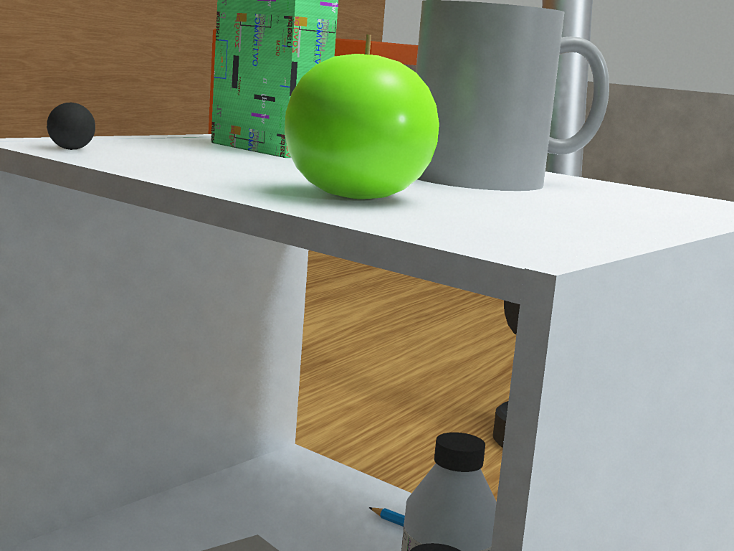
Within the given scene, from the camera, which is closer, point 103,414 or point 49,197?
point 49,197

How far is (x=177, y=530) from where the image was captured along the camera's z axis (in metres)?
0.77

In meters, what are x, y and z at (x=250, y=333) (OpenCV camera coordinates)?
(-0.101, 0.051, 0.869)

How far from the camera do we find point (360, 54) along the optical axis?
518mm

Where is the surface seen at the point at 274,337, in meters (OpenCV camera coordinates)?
(-0.083, 0.055, 0.894)

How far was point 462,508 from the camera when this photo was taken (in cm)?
59.2

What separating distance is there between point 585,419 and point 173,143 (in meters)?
0.40

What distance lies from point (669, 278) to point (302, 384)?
72.7 centimetres

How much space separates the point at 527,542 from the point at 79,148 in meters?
0.40

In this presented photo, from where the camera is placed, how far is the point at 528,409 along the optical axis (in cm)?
39.9

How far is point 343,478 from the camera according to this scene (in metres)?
0.88

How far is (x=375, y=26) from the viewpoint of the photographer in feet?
17.33

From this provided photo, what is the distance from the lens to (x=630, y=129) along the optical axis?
6.704ft

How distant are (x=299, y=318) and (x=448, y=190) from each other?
34.8 cm

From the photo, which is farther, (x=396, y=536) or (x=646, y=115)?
(x=646, y=115)

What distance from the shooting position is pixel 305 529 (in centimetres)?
78.4

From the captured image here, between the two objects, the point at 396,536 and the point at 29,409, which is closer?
the point at 29,409
